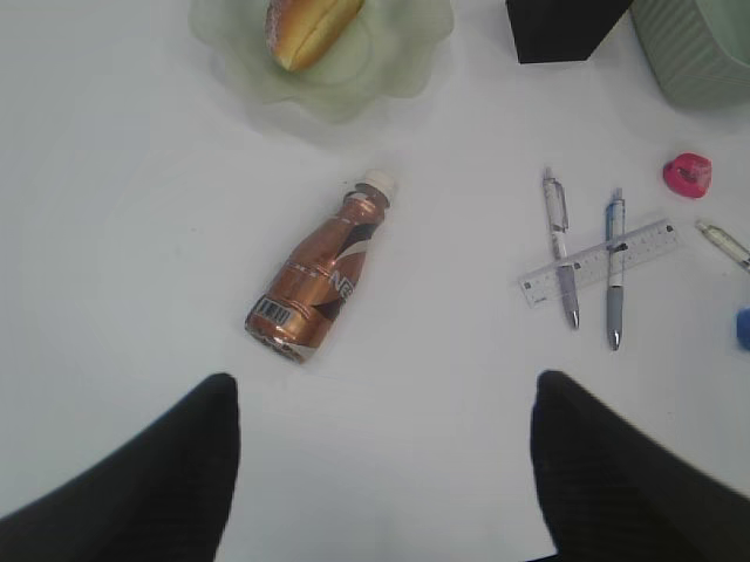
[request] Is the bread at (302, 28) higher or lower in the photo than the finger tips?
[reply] Higher.
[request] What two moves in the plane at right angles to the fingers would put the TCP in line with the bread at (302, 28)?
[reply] Left: 2.6 inches, up: 3.2 inches.
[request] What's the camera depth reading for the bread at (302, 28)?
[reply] About 18.7 inches.
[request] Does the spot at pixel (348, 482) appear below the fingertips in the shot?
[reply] Yes.
